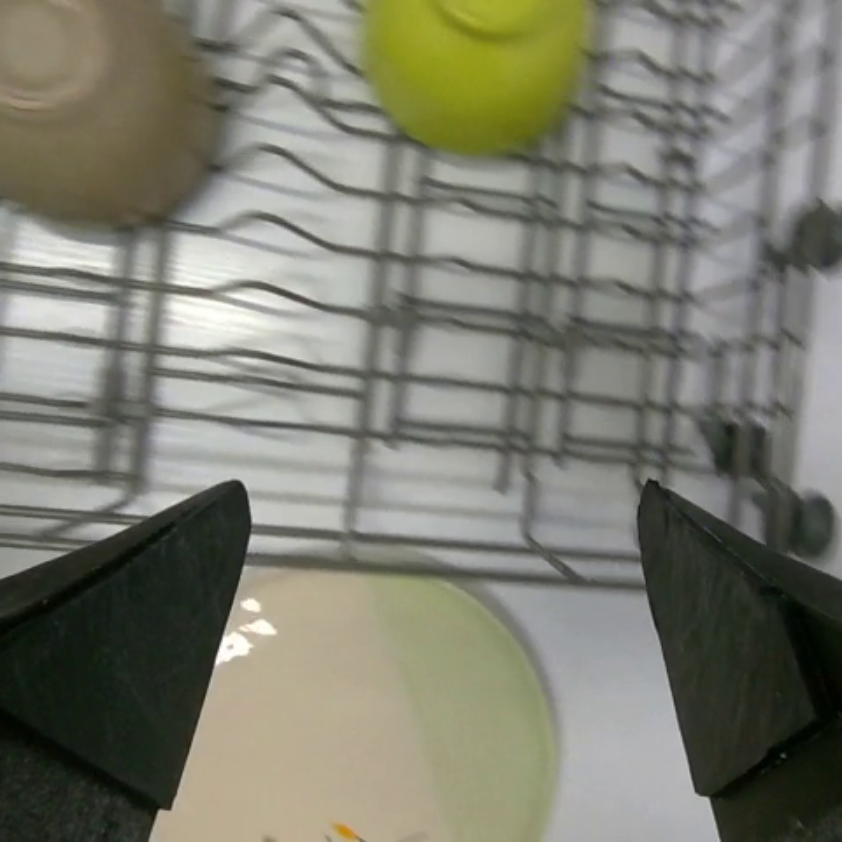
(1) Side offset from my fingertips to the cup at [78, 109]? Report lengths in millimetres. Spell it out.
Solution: One hundred forty-two millimetres left.
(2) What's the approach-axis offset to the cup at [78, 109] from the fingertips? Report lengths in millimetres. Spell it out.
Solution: One hundred seventy-one millimetres.
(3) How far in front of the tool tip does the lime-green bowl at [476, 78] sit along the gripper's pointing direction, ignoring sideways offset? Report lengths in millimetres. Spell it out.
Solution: Two hundred sixteen millimetres.
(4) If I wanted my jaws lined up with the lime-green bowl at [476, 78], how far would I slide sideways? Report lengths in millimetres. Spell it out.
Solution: Eight millimetres right.
